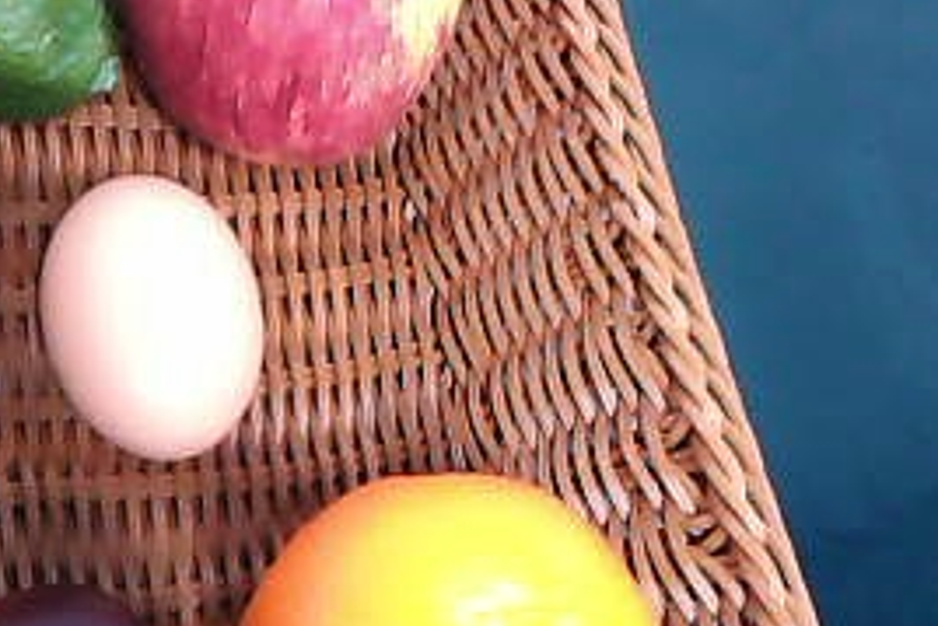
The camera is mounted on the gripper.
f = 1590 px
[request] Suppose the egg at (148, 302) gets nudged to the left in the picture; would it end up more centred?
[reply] No.
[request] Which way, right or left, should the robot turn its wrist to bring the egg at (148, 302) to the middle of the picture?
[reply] Left.
